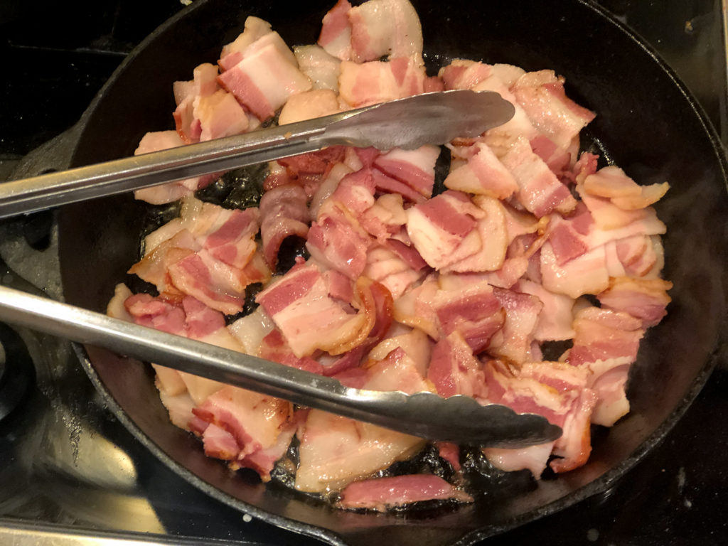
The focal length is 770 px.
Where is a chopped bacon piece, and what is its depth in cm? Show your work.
Location: (399, 491)
Edges: (341, 495), (468, 494)
Size in pixels = √((468 - 341)² + (495 - 494)²) = 127 px
Real size ≈ 5.5 cm
Distance = focal length × real size / size in pixels = 770 × 5.5 / 127 = 33.3 cm
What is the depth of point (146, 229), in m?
0.392
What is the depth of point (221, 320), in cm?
36.5
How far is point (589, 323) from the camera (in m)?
0.360
